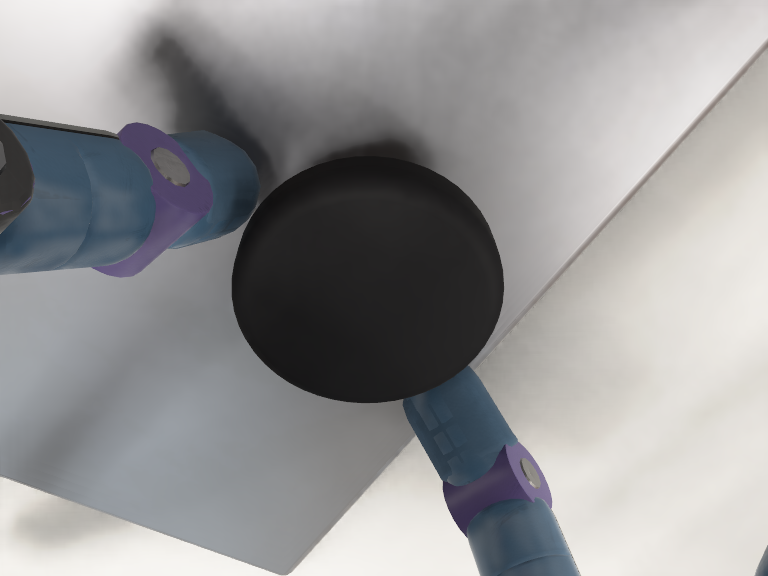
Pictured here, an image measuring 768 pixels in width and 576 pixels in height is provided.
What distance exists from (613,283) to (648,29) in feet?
0.22

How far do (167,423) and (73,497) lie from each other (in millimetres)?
45

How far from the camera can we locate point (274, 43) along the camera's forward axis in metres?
0.15

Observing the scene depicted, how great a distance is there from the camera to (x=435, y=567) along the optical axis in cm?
25.5

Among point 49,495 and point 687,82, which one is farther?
point 49,495

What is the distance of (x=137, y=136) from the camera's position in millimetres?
120

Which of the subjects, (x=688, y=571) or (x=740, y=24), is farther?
(x=688, y=571)

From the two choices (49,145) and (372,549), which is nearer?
(49,145)

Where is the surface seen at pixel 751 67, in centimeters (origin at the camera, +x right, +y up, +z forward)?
(8.3, 5.0, 16.0)

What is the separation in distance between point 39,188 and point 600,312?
0.15 m

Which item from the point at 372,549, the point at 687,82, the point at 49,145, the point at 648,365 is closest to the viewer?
the point at 49,145

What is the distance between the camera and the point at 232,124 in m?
0.15

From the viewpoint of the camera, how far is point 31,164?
9.3cm

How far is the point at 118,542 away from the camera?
0.793ft

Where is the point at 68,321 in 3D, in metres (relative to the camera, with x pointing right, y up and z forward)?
(-0.081, -0.009, 0.182)

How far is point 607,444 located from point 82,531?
17.5 centimetres

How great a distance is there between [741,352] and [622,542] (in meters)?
0.09

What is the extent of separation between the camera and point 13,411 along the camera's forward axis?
19.8 cm

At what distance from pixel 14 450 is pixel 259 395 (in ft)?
0.24

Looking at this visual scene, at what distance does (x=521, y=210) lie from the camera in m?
0.17

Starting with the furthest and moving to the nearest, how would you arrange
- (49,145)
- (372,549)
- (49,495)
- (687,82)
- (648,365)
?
(372,549) → (49,495) → (648,365) → (687,82) → (49,145)

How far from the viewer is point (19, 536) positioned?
0.24 meters

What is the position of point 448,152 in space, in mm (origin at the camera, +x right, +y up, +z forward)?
(15, 30, 160)
